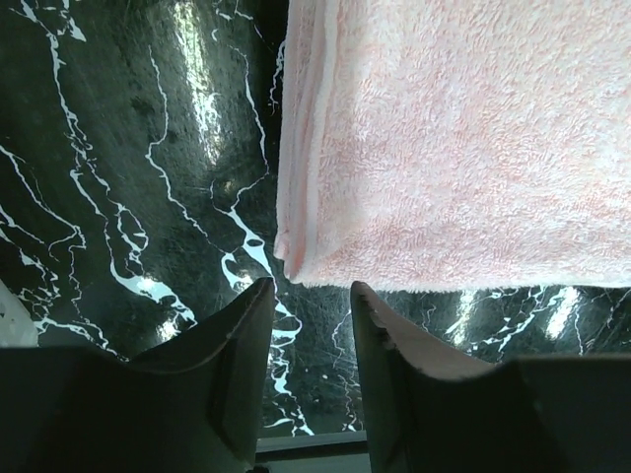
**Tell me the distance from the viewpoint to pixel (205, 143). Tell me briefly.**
From the lens, pixel (205, 143) is about 0.153 metres away.

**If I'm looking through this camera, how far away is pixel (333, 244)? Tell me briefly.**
From the lens, pixel (333, 244) is about 0.166 metres away.

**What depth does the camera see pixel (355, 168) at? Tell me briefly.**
In camera coordinates, pixel (355, 168) has a depth of 0.149 metres.

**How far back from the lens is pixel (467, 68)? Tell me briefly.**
Pixel (467, 68) lies at roughly 0.133 metres from the camera.

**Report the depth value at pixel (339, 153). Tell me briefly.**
In camera coordinates, pixel (339, 153) has a depth of 0.146 metres.

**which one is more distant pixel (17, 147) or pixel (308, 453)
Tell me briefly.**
Looking at pixel (17, 147) and pixel (308, 453), the one further back is pixel (308, 453).

